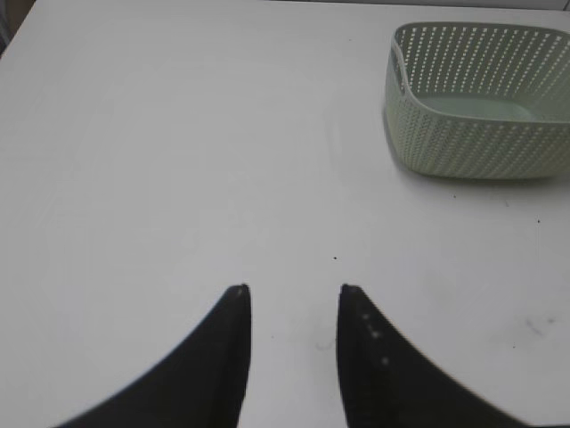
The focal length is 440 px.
How much farther from the viewer is the basket at [482, 93] than pixel [185, 289]?
a) 7.8 cm
b) 15.9 cm

b

Give me the range from the camera to pixel [245, 135].
a) 156.9 cm
b) 23.9 cm
c) 44.7 cm
d) 83.7 cm

c

Which is the more faraway one, pixel [323, 18] or pixel [478, 248]?
a) pixel [478, 248]
b) pixel [323, 18]

b

What's the difference between how far pixel [124, 14] is and how far pixel [467, 293] is from the camera?
a) 23.6 cm
b) 35.0 cm

a

If you measured straight from pixel [185, 289] to pixel [124, 14] with a ruler, what would you get?
a) 79.9 cm
b) 41.7 cm

b

How far does the camera sit from pixel [533, 141]?
a) 58.1 cm
b) 34.9 cm

b

Tell me the distance between pixel [467, 293] and the basket at [482, 93].
a) 7.0 cm
b) 25.8 cm
c) 13.4 cm

b

